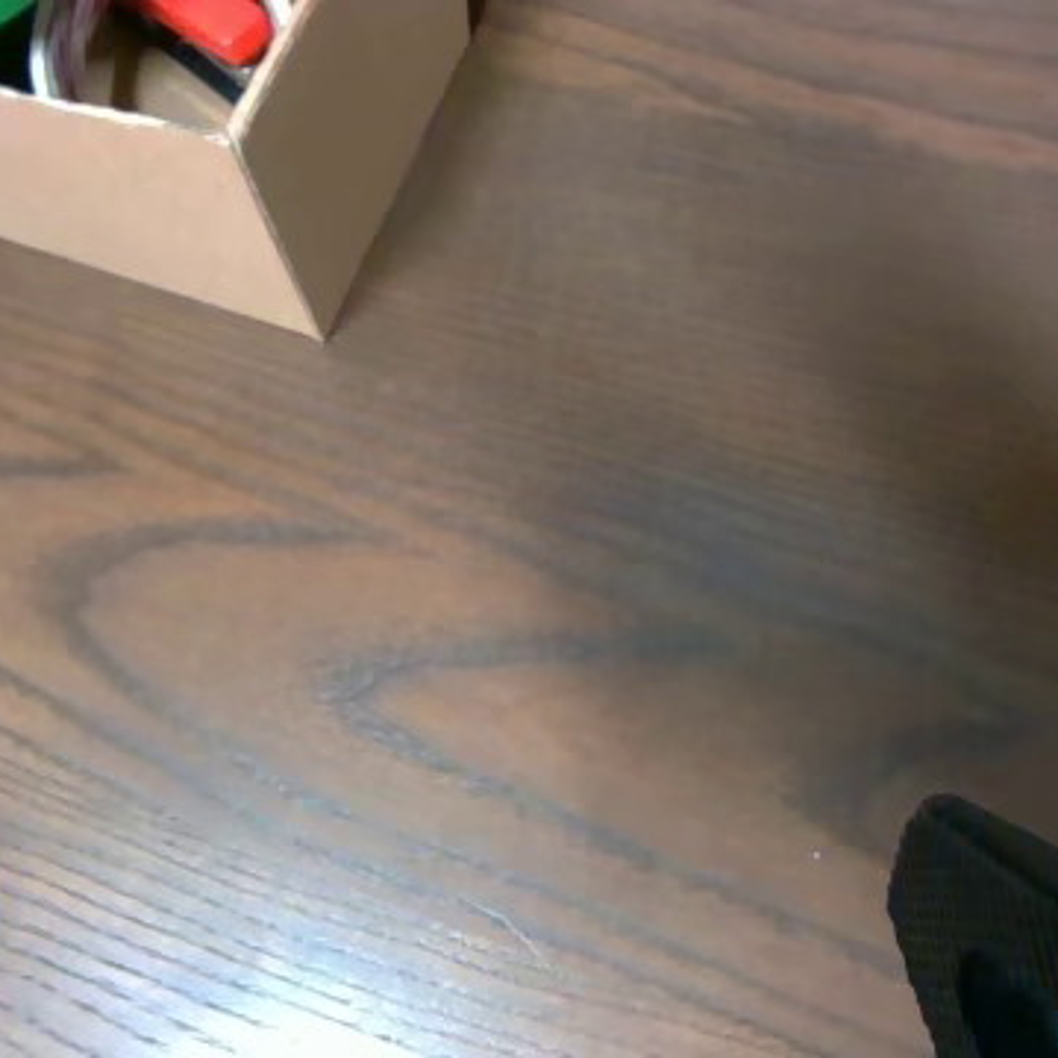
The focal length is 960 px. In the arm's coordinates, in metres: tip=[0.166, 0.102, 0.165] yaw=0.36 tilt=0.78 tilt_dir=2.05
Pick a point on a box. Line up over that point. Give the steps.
Box: at (230, 216)
Where the gripper would land: (508, 869)
Gap right in the picture ≈ -0.070 m
Gap up in the picture ≈ 0.167 m
Picture right, in the arm's axes = (cos(yaw), sin(yaw)) = (cos(0.36), sin(0.36)) = (0.936, 0.352)
Picture up, in the arm's axes = (-sin(yaw), cos(yaw)) = (-0.352, 0.936)
Move = gap right × picture right + gap up × picture up = -0.070 × (0.936, 0.352) + 0.167 × (-0.352, 0.936) = (-0.124, 0.132) m
Goal = tip + move = (0.166, 0.102) + (-0.124, 0.132) = (0.042, 0.234) m
Distance to move = √((-0.124)² + 0.132²) = 0.181 m
Lined up to begin with (within 0.02 m)? 0.181 ≥ 0.02, so no
